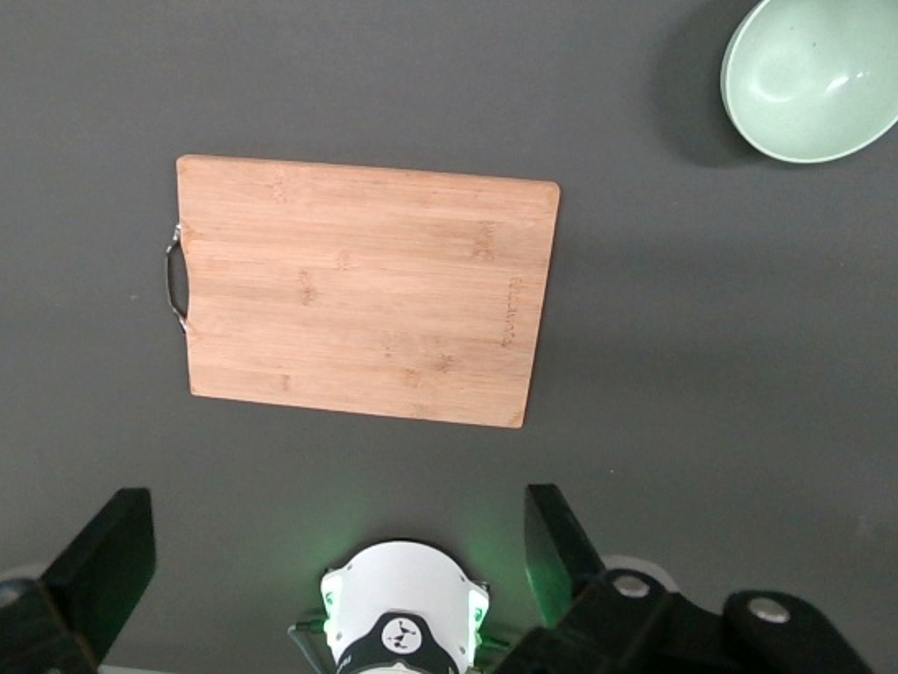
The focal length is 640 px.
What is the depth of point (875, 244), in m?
0.54
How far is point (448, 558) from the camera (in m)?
0.69
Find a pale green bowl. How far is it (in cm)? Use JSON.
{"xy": [813, 61], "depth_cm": 48.9}
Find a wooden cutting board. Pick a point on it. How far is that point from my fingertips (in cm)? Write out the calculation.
Where the fingertips would meet: at (341, 527), depth ≈ 16.4 cm
Wooden cutting board: at (356, 288), depth ≈ 57.8 cm
Forward = object depth − fingertip depth = 57.8 − 16.4 = 41.4 cm
Right of the fingertips ≈ -1.3 cm
Down from the fingertips ≈ -6.0 cm
Total distance = √(forward² + right² + down²) = √(41.4² + (-1.3)² + (-6.0)²) = 41.9 cm
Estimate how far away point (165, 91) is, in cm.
54.3
